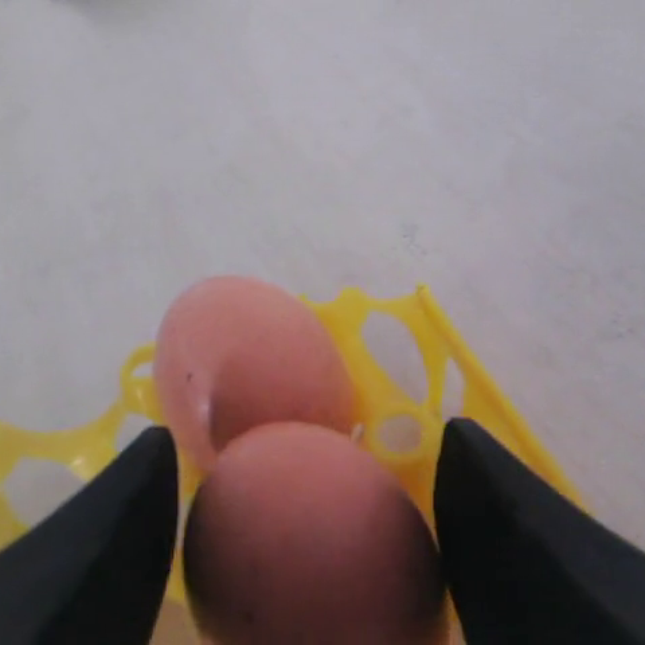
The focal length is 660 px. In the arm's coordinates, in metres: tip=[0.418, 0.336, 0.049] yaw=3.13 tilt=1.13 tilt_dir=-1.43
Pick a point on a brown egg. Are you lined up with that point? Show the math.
Brown egg: at (308, 547)
Going straight down, the gripper lands at: (308, 471)
Error right in the picture ≈ 0.005 m
Error up in the picture ≈ -0.020 m
Picture right, in the arm's axes = (cos(yaw), sin(yaw)) = (cos(3.13), sin(3.13)) = (-1.000, 0.012)
Picture up, in the arm's axes = (-sin(yaw), cos(yaw)) = (-0.012, -1.000)
Move = error right · picture right + error up · picture up = 0.005 · (-1.000, 0.012) + (-0.020) · (-0.012, -1.000) = (-0.005, 0.020) m
New position = tip + move = (0.418, 0.336) + (-0.005, 0.020) = (0.413, 0.356) m
Distance to move = √((-0.005)² + 0.020²) = 0.021 m
Lined up (within 0.02 m)? 0.021 ≥ 0.02, so no
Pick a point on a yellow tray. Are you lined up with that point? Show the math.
Yellow tray: at (427, 328)
Going straight down, the gripper lands at: (308, 471)
Error right in the picture ≈ 0.022 m
Error up in the picture ≈ 0.074 m
Picture right, in the arm's axes = (cos(yaw), sin(yaw)) = (cos(3.13), sin(3.13)) = (-1.000, 0.012)
Picture up, in the arm's axes = (-sin(yaw), cos(yaw)) = (-0.012, -1.000)
Move = error right · picture right + error up · picture up = 0.022 · (-1.000, 0.012) + 0.074 · (-0.012, -1.000) = (-0.023, -0.074) m
New position = tip + move = (0.418, 0.336) + (-0.023, -0.074) = (0.395, 0.262) m
Distance to move = √((-0.023)² + (-0.074)²) = 0.077 m
Lined up (within 0.02 m)? 0.077 ≥ 0.02, so no
